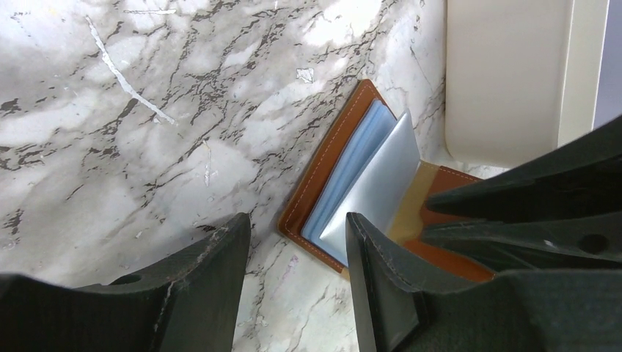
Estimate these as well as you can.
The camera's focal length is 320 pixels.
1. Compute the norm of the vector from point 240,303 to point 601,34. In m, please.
Looks like 0.323 m.
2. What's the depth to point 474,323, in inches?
I'd estimate 1.7 in.
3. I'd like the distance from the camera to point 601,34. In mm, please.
Its depth is about 244 mm.
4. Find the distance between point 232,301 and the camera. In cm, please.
It's about 11.7 cm away.
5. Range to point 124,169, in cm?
Its depth is about 11.8 cm.
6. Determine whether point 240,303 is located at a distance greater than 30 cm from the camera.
Nope.
